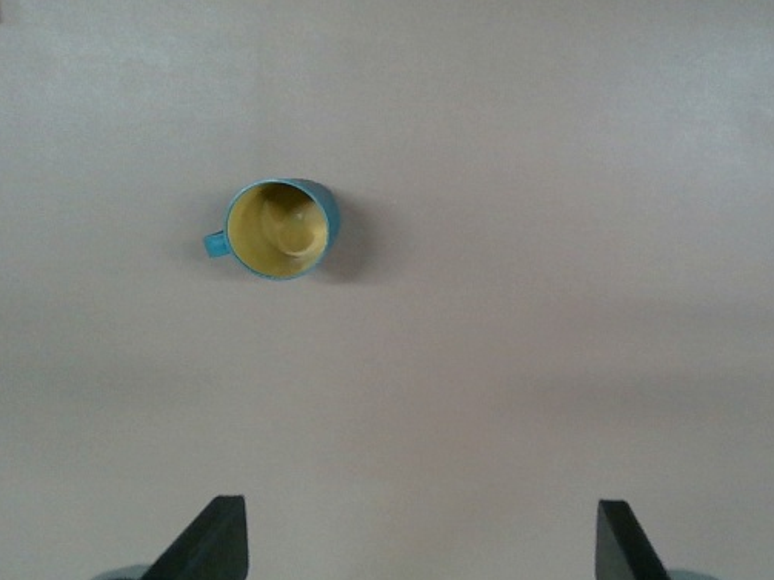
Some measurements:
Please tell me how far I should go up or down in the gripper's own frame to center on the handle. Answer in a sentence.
Seen from the wrist camera, the handle sits off the gripper axis vertically, at 65 mm up.
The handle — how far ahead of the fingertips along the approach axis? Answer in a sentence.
The approach depth from the fingertips to the handle is about 340 mm.
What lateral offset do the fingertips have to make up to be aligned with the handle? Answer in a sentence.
In the left-right direction, the handle is displaced from the claw by 195 mm to the left.
